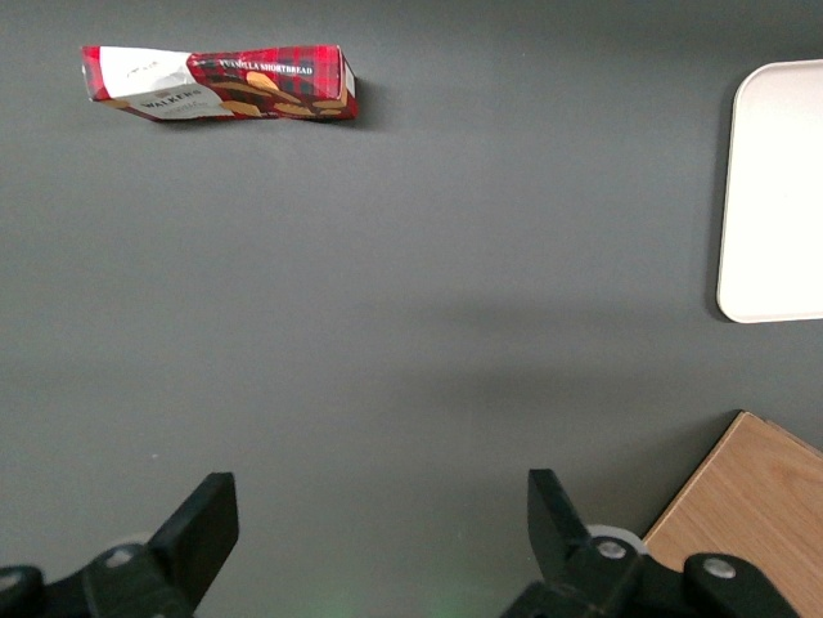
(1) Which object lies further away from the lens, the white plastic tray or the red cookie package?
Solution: The white plastic tray
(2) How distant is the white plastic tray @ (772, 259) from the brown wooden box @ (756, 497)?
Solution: 0.25 m
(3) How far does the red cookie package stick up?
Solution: 0.11 m
